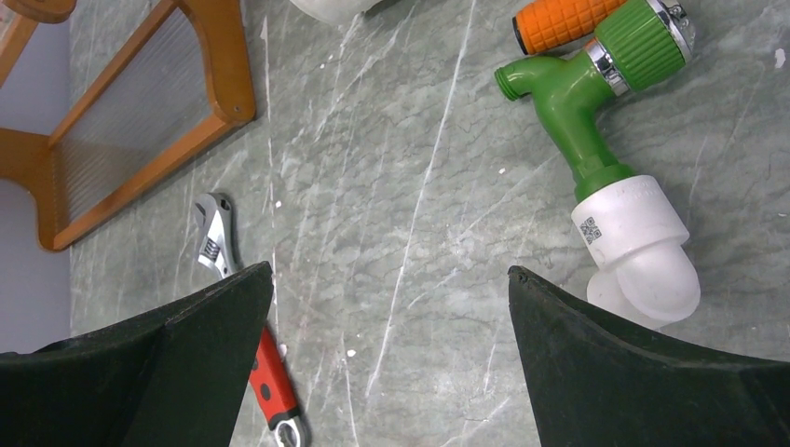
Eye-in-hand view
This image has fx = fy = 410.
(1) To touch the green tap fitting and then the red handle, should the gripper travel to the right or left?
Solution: left
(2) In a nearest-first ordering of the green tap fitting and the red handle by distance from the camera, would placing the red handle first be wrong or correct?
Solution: wrong
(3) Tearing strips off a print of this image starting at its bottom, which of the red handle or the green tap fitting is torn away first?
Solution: the red handle
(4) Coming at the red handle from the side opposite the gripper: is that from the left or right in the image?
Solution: left
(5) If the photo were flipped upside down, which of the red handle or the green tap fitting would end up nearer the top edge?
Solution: the red handle
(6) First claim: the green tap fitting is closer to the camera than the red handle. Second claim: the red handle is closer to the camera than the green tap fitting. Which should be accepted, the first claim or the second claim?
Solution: the first claim
